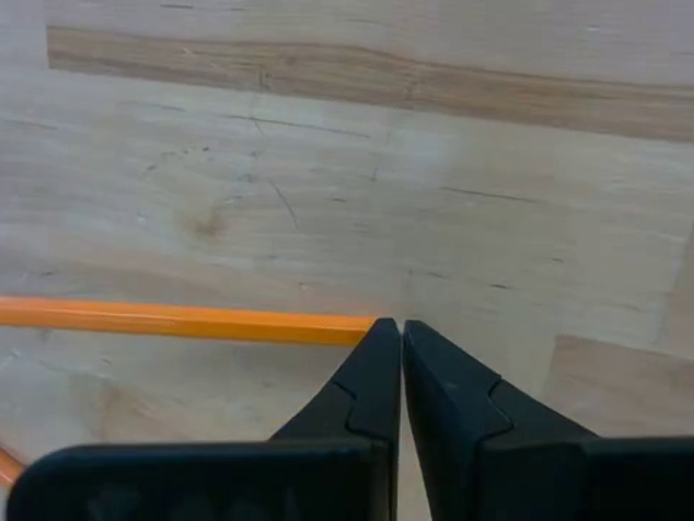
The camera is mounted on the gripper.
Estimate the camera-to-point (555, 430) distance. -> 6.0 cm
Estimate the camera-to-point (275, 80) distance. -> 10.5 cm
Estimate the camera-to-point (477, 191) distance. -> 9.9 cm
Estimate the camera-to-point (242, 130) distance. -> 11.0 cm
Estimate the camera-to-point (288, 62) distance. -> 10.3 cm
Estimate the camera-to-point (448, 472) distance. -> 7.3 cm
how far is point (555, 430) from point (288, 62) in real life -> 8.8 cm
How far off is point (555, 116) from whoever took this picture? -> 9.1 cm
